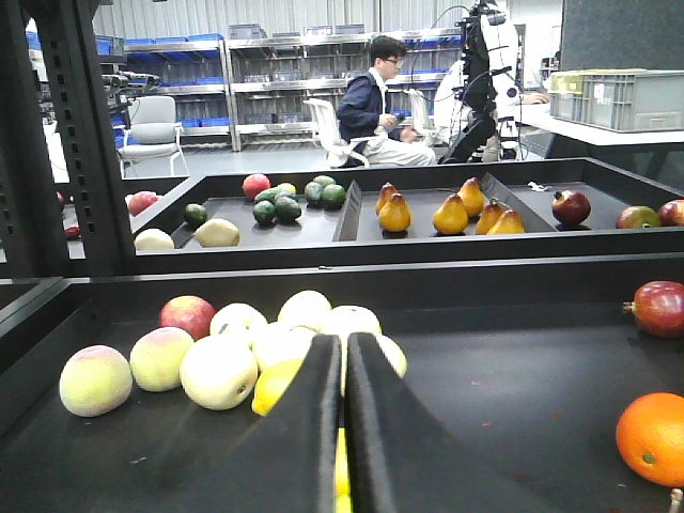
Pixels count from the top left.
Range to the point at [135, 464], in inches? approx. 21.2 in
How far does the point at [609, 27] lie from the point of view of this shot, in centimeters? approx. 285.1 cm
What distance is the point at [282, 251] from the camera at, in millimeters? approx. 921 mm
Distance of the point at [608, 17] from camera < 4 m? yes
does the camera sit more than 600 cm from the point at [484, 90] no
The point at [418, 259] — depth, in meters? approx. 0.925 m
